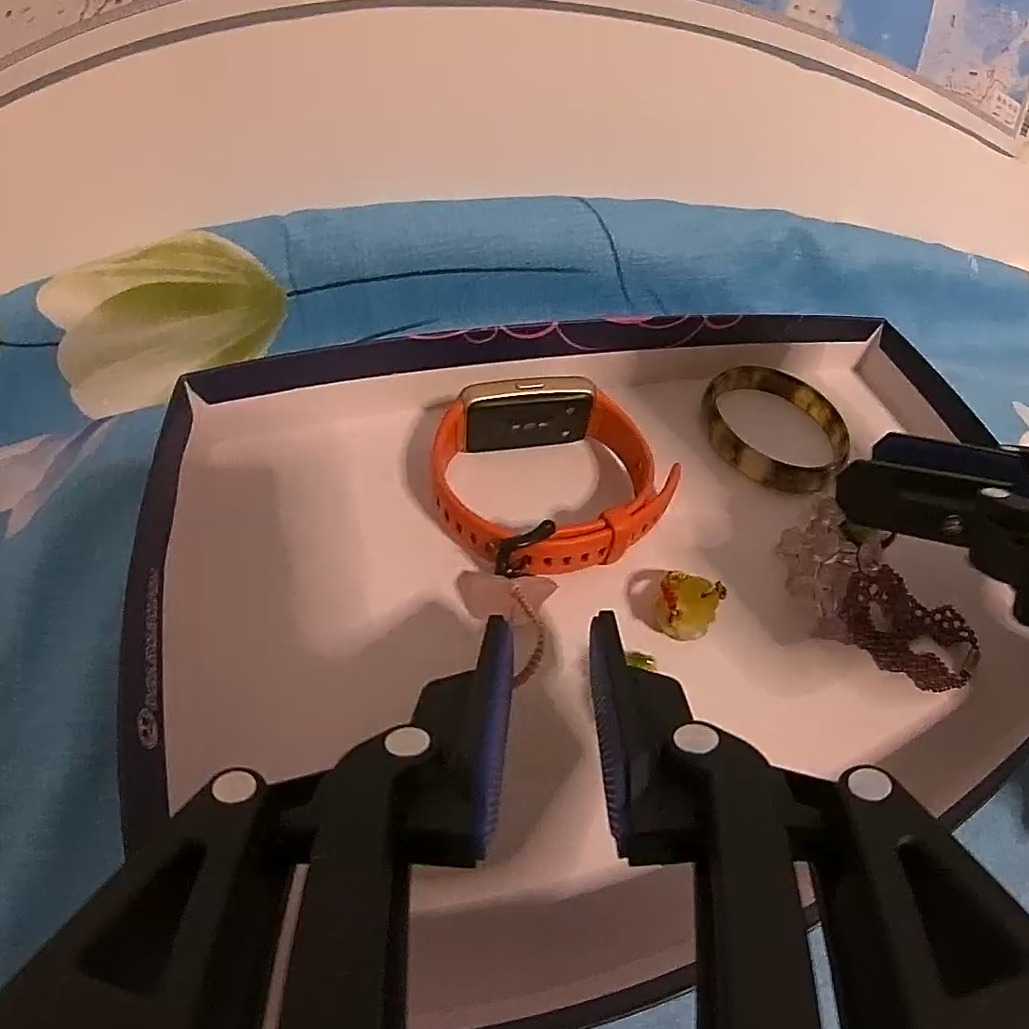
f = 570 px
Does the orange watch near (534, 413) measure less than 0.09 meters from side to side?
Yes.

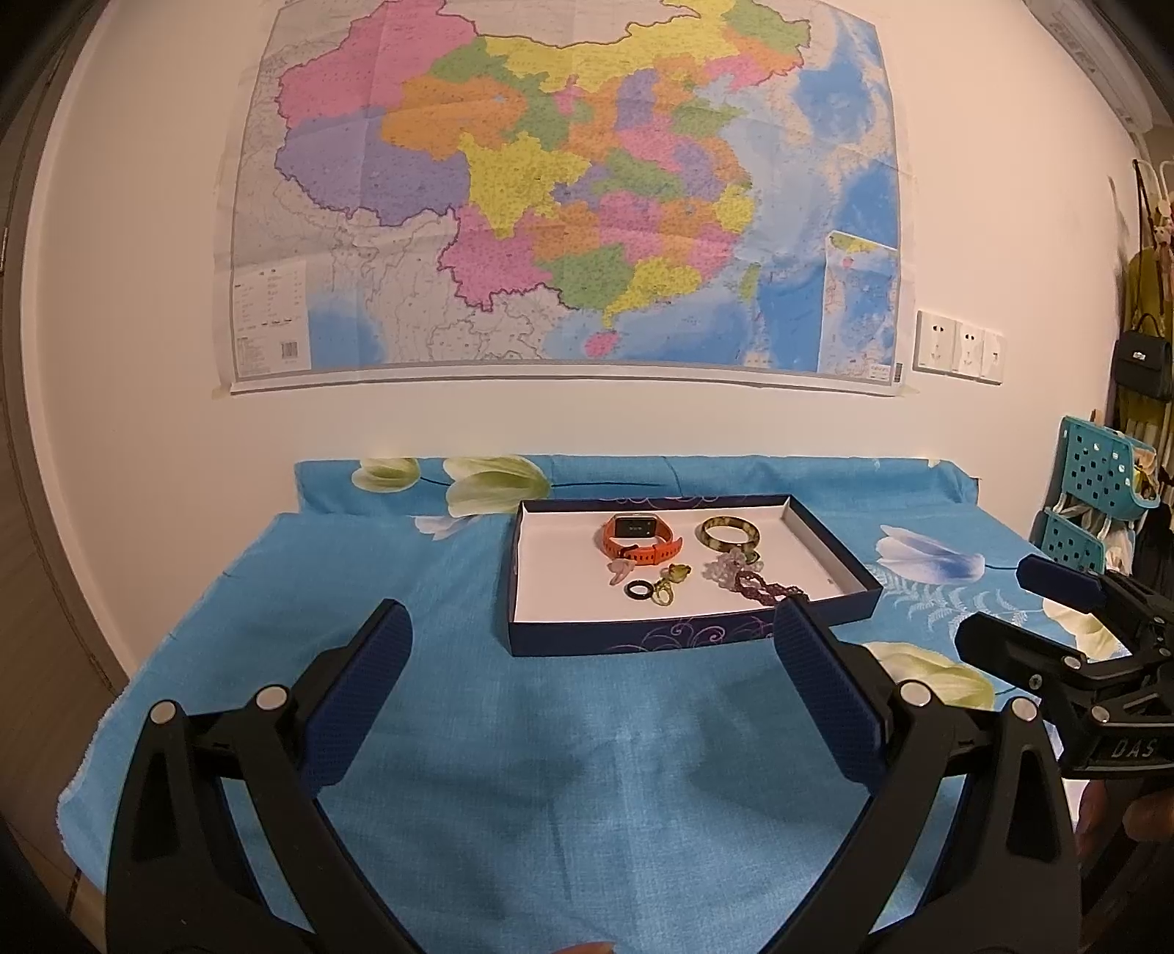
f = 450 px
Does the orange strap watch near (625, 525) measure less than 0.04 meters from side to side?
No.

